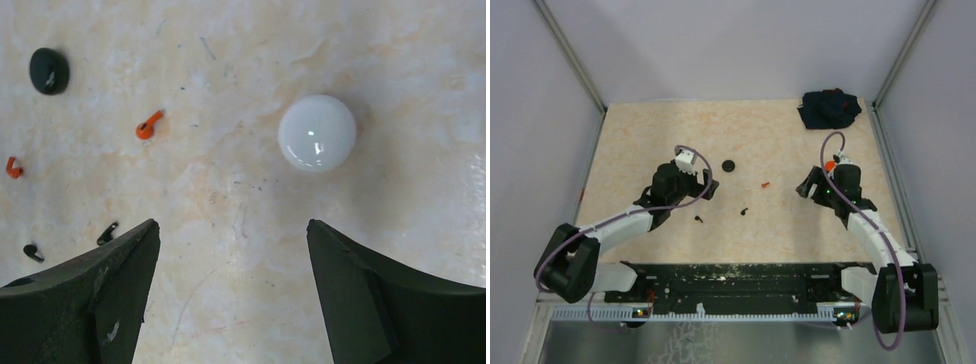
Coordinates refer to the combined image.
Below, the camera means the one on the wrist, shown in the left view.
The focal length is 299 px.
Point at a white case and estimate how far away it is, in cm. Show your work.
Pixel: (316, 133)
Opposite edges: (278, 133), (355, 133)
Span in the image = 355 − 278 = 77 px
Real span ≈ 4.9 cm
Distance from the camera = focal length × real span ÷ span in the image = 299 × 4.9 ÷ 77 = 19.0 cm
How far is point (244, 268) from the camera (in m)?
0.242
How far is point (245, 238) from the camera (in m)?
0.238
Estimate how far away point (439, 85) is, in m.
0.168
